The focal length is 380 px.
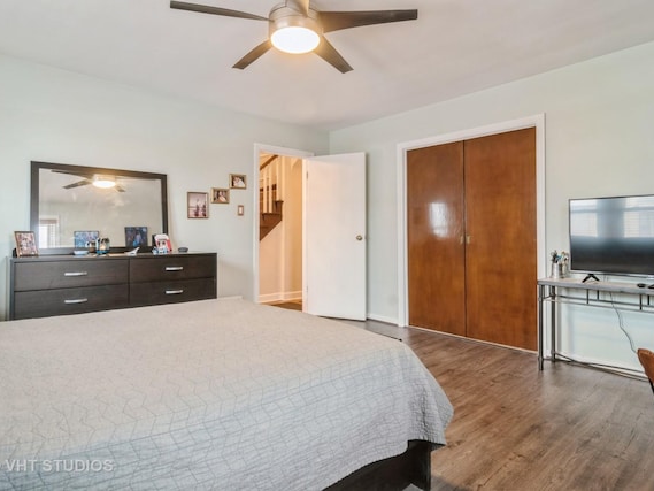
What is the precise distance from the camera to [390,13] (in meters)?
1.98

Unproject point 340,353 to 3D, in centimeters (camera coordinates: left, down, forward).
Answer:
(-5, 37, 129)

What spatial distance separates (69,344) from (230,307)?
85cm

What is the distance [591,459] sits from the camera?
1.83 metres

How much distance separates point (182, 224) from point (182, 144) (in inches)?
32.7

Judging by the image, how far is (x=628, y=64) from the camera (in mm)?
2966

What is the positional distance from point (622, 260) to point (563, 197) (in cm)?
69

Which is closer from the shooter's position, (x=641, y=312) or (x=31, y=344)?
(x=31, y=344)

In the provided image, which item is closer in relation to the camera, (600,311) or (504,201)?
(600,311)

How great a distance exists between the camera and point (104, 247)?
323 centimetres

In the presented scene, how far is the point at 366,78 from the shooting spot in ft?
11.2

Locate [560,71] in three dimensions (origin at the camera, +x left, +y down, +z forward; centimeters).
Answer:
(-199, -149, 328)

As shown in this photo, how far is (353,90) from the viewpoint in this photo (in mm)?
3684

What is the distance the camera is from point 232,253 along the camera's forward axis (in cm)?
425

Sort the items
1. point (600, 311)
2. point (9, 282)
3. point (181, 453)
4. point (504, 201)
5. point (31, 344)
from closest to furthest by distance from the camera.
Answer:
point (181, 453) < point (31, 344) < point (9, 282) < point (600, 311) < point (504, 201)

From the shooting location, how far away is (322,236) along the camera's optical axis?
5008 millimetres

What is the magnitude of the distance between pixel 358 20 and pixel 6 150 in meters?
2.85

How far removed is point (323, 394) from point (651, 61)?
349cm

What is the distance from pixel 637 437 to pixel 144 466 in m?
2.43

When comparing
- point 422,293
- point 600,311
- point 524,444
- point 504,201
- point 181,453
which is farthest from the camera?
point 422,293

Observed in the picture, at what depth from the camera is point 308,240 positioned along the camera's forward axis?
5.13 m

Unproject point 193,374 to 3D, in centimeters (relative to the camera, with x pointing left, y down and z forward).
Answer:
(39, 37, 109)

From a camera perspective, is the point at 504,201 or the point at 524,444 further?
the point at 504,201
